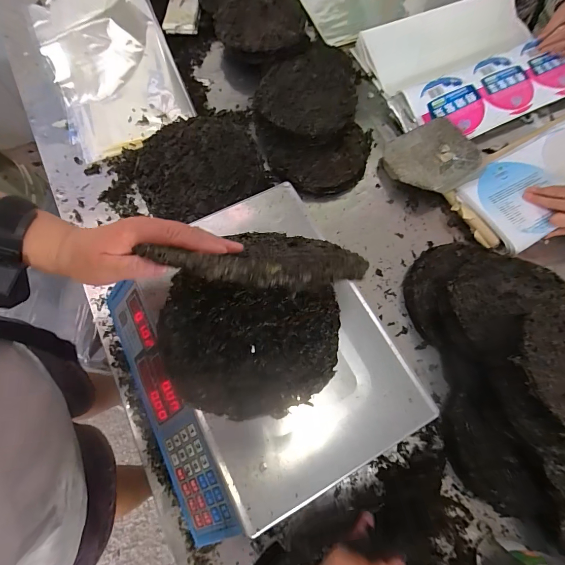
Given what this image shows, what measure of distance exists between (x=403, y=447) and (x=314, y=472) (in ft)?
0.799

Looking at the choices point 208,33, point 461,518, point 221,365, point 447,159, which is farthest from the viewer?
point 208,33

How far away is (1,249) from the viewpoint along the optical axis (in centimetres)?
27.3

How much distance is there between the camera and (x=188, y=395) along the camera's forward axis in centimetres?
33.6

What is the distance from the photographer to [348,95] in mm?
656

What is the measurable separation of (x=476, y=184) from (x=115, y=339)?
686mm

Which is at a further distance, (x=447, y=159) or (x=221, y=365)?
(x=447, y=159)

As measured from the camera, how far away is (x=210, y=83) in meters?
0.755

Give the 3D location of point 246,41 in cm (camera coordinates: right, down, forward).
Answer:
(-7.8, -52.4, 72.7)

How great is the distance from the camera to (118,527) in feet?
3.360

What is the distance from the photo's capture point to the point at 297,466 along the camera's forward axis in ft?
1.093

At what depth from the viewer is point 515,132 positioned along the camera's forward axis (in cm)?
75.4

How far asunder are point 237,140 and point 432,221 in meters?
0.396

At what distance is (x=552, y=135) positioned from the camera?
26.03 inches

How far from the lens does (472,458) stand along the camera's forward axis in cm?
46.4

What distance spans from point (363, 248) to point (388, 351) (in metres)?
0.286

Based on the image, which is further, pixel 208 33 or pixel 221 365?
pixel 208 33

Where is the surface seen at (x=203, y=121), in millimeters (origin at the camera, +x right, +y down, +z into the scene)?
(-132, -269, 560)

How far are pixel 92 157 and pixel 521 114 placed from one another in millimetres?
901

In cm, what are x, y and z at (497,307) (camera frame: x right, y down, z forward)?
(32.7, 3.7, 50.7)

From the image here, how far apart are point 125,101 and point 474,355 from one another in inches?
31.76

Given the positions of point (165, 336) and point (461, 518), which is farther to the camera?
point (461, 518)

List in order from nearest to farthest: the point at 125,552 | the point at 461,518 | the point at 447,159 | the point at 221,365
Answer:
the point at 221,365 < the point at 461,518 < the point at 447,159 < the point at 125,552
